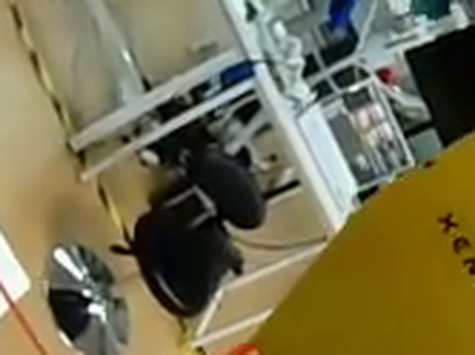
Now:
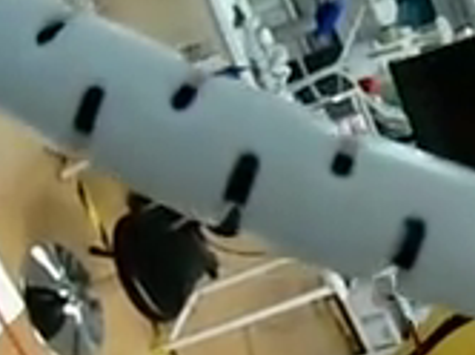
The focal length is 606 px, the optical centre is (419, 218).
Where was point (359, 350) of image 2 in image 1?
hidden
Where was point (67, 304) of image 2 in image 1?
[91, 304]
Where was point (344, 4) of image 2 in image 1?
out of view
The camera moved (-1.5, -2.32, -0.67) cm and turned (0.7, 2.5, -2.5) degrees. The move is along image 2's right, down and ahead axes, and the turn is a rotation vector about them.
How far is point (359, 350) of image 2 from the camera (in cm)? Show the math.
Same point in image 1: hidden, so can't triangulate
Depth by eye ≈ 494.9 cm
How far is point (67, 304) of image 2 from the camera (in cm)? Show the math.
Same point in image 1: (91, 304)
Lens distortion: too large to triangulate
Depth by eye ≈ 158.7 cm
